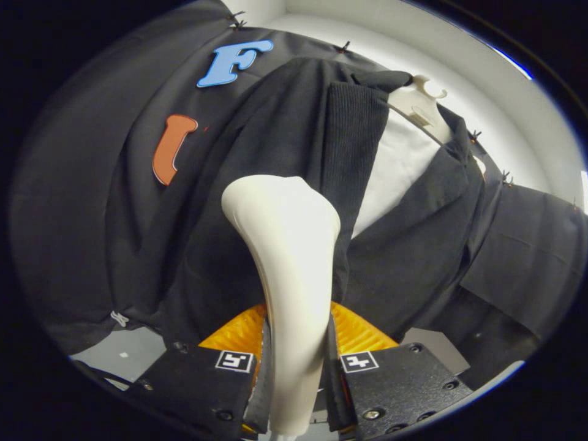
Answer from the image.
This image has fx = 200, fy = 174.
Checking pixel x=372, y=373 against the white inner garment @ x=395, y=165, the one with less depth is pixel x=372, y=373.
As the crow flies, pixel x=358, y=341 to the smooth cream-white plastic garment steamer @ x=288, y=276 is 6 centimeters.
Of the two, the smooth cream-white plastic garment steamer @ x=288, y=276 and pixel x=205, y=141, the one nearest the camera is the smooth cream-white plastic garment steamer @ x=288, y=276.
